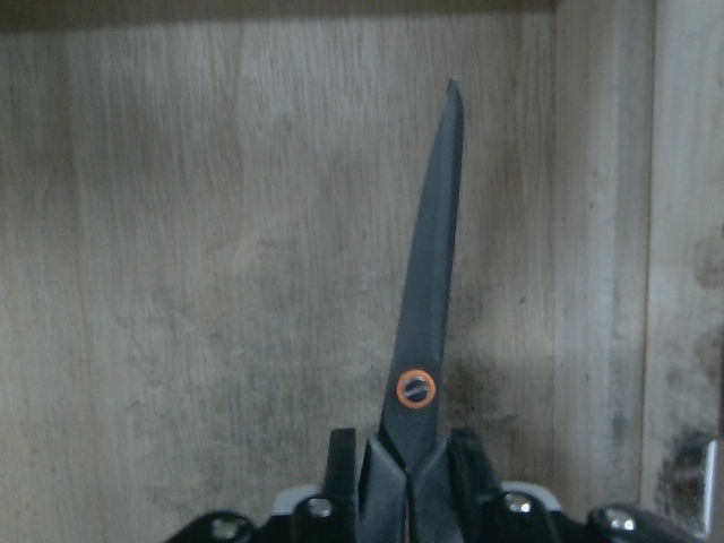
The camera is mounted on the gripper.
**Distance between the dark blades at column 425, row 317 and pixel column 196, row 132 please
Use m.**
0.093 meters

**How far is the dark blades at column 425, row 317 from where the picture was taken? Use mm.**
138 millimeters

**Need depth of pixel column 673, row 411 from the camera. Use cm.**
13.6 centimeters

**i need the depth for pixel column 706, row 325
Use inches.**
4.8 inches

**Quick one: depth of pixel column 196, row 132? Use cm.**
16.6 centimeters

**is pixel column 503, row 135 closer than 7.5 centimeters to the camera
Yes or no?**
no

